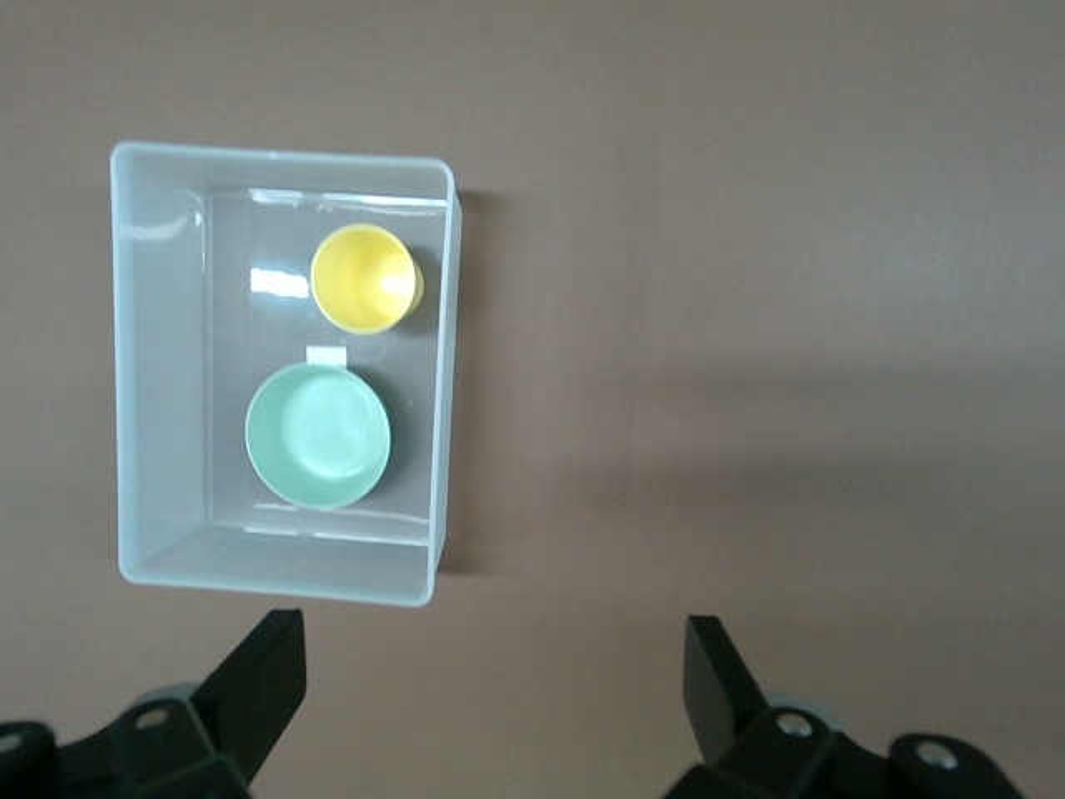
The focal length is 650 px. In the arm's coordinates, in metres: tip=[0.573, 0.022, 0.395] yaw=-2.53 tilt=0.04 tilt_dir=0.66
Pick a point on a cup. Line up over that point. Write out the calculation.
Cup: at (368, 283)
Where the gripper would land: (544, 436)
Gap right in the picture ≈ -0.146 m
Gap up in the picture ≈ 0.133 m
Picture right, in the arm's axes = (cos(yaw), sin(yaw)) = (cos(-2.53), sin(-2.53)) = (-0.819, -0.574)
Picture up, in the arm's axes = (-sin(yaw), cos(yaw)) = (0.574, -0.819)
Move = gap right × picture right + gap up × picture up = -0.146 × (-0.819, -0.574) + 0.133 × (0.574, -0.819) = (0.196, -0.025) m
Target = tip + move = (0.573, 0.022) + (0.196, -0.025) = (0.769, -0.003) m
Distance to move = √(0.196² + (-0.025)²) = 0.198 m
Lined up before the move (within 0.02 m)? 0.198 ≥ 0.02, so no
